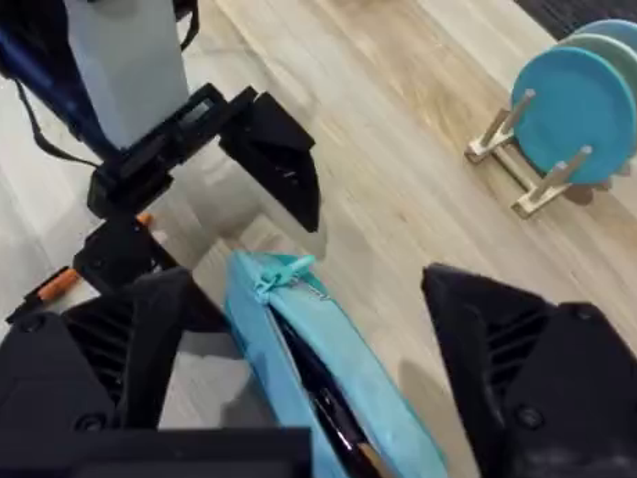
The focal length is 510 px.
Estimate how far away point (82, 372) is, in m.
0.122
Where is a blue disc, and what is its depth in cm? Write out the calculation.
Position in the image: (579, 115)
Endpoints: (573, 47), (573, 182)
Apparent span = 182 - 47 = 135 px
True span ≈ 11.0 cm
Distance = focal length * true span / apparent span = 510 * 11.0 / 135 = 41.6 cm
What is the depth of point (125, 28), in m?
0.250
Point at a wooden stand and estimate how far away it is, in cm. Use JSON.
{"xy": [544, 189], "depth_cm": 42.5}
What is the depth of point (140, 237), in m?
0.313
